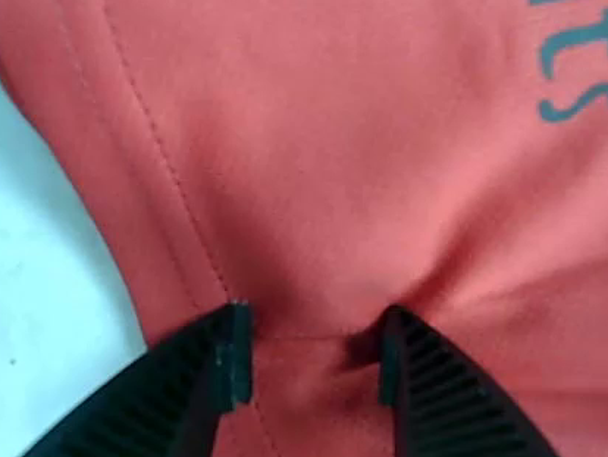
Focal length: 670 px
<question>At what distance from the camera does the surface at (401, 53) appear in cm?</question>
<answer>Close to 13.2 cm.</answer>
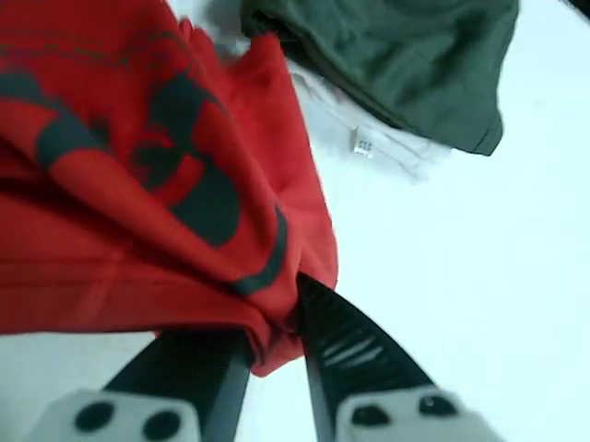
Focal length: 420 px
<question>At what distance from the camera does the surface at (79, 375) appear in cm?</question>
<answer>Close to 18.7 cm.</answer>
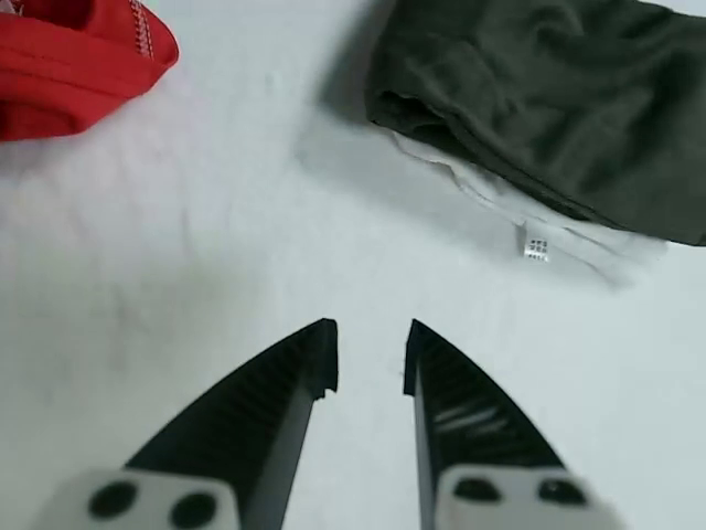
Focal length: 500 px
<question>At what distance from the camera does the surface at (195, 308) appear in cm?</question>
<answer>Close to 19.3 cm.</answer>
